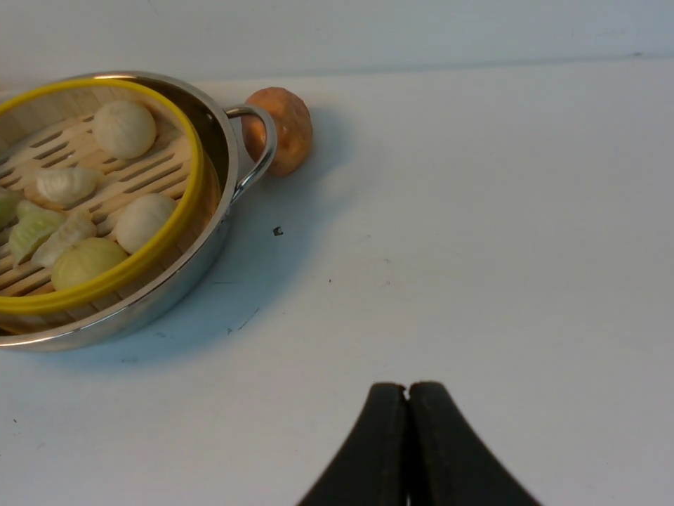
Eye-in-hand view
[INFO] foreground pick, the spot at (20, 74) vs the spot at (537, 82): spot at (537, 82)
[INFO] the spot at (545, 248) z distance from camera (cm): 50
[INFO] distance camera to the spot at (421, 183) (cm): 56
